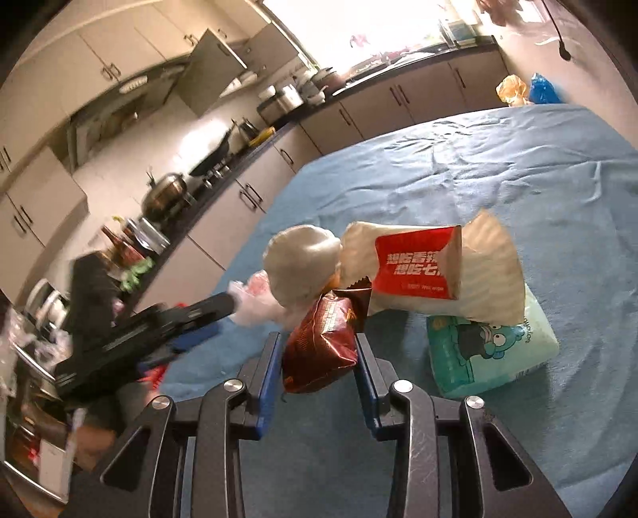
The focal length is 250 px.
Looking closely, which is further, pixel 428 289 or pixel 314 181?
pixel 314 181

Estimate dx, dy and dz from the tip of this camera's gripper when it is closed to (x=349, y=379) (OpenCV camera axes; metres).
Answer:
(0.024, 0.037, 0.033)

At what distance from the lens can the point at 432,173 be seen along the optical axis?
10.31 inches

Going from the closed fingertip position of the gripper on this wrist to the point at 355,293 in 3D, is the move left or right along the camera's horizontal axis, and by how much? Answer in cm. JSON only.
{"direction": "right", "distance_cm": 2.1}

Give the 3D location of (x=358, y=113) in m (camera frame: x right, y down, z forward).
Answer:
(0.276, -1.014, 1.273)

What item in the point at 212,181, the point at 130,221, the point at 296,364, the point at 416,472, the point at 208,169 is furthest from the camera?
the point at 208,169

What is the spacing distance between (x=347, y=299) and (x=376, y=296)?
36 millimetres

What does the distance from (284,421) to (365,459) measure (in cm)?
7.4

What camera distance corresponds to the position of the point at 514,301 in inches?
3.82

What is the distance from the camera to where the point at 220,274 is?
1038 mm

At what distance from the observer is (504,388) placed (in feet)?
0.31

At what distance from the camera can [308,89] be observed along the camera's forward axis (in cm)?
151.3

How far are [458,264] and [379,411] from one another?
3.29 inches

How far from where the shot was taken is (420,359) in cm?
14.2

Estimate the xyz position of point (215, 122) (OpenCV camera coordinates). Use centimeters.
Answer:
(-78.6, -122.3, 155.6)

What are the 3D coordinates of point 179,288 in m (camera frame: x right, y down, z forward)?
(-0.548, 0.052, 0.887)

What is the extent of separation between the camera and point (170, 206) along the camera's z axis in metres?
1.08

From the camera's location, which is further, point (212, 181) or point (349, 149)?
point (212, 181)

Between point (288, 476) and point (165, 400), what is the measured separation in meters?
0.12

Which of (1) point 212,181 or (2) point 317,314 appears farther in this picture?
(1) point 212,181

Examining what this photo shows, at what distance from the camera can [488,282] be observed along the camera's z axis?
0.341 ft

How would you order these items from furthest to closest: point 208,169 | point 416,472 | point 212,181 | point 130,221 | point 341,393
point 208,169 > point 212,181 > point 130,221 > point 341,393 > point 416,472

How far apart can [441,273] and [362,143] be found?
17.83 inches

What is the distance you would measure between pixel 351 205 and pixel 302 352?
0.25 m

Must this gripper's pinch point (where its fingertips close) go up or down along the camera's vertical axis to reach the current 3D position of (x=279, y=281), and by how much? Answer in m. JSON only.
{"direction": "up", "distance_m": 0.032}

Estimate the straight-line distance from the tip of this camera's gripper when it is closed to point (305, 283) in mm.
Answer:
57

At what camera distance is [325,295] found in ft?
0.43
